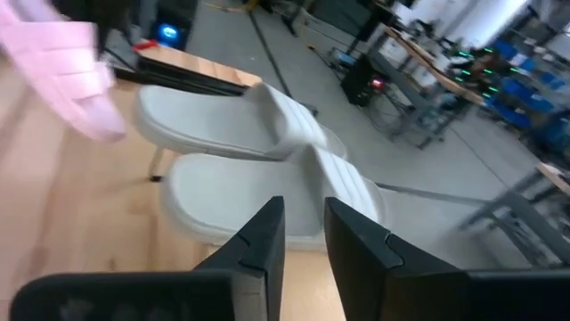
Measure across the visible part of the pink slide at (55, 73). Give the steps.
Actual size ≈ 7.0 cm
Endpoints: (34, 89), (94, 44)
Size in pixels = sqrt((94 - 34)^2 + (89 - 44)^2) = 75 px
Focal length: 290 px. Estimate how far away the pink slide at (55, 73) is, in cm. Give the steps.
Depth = focal length * actual size / size in pixels = 290 * 7.0 / 75 = 27.1 cm
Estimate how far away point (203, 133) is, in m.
0.278
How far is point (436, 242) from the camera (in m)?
2.300
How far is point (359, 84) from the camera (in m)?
3.475
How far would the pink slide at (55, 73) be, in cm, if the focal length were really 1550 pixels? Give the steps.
Depth = focal length * actual size / size in pixels = 1550 * 7.0 / 75 = 144.7 cm
